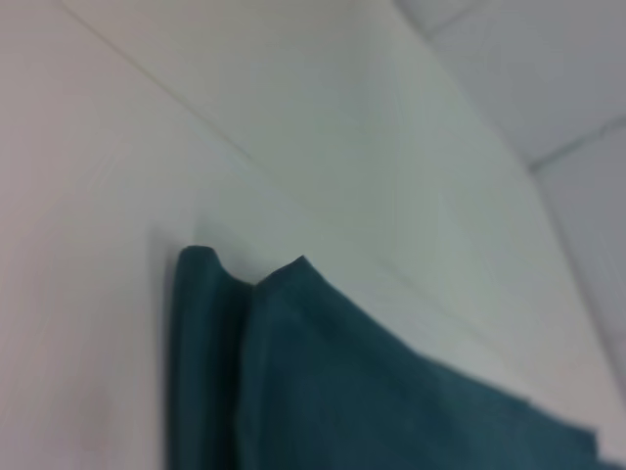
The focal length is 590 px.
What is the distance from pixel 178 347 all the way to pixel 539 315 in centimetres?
56.8

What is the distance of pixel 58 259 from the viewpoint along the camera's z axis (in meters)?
0.22

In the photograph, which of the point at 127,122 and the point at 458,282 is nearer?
the point at 127,122

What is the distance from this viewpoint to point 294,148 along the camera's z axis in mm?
411

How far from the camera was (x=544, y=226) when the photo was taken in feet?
3.29

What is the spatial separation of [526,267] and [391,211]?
0.35 m

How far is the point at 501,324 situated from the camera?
0.58 m

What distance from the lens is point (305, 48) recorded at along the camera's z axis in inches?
20.36

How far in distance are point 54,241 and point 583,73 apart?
1.00 meters

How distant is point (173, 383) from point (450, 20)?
33.57 inches

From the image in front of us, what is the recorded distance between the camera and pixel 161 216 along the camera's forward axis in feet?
0.89

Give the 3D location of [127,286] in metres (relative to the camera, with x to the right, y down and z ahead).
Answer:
(-0.071, 0.019, 0.238)

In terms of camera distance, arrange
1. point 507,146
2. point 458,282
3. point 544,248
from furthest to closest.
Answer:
point 507,146 → point 544,248 → point 458,282

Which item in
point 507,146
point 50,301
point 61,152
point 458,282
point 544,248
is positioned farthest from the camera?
point 507,146

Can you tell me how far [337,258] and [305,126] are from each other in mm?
114

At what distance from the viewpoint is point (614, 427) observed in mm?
732

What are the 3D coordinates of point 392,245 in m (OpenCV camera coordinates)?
(0.067, 0.005, 0.466)

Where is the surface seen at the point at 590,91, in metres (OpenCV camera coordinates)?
(0.488, -0.254, 1.036)

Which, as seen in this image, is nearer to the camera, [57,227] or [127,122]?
[57,227]

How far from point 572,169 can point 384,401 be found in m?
0.92

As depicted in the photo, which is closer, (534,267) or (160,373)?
(160,373)

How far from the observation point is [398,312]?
41.8cm

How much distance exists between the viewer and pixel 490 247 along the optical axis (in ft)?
2.24
